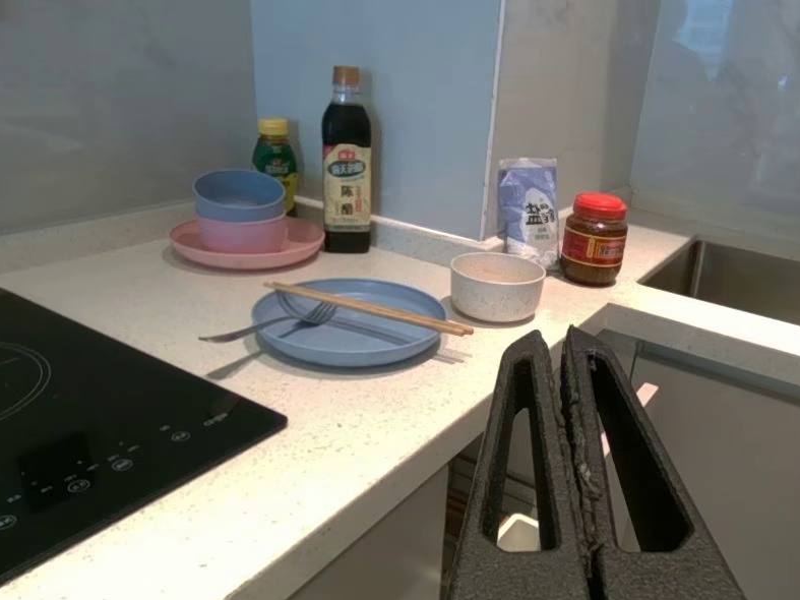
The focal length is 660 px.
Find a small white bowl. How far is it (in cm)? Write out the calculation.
Location: (512, 286)
Endpoints: (451, 287), (542, 287)
Size in the image = 542 - 451 = 91 px
Physical size ≈ 10.5 cm
Distance = focal length · physical size / size in the image = 660 · 10.5 / 91 = 76.2 cm
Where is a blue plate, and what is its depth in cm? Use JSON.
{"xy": [372, 347], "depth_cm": 67.1}
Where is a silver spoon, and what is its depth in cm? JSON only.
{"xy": [326, 308], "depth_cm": 73.2}
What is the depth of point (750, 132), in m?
1.26
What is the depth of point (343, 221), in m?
0.93
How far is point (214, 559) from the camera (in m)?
0.40
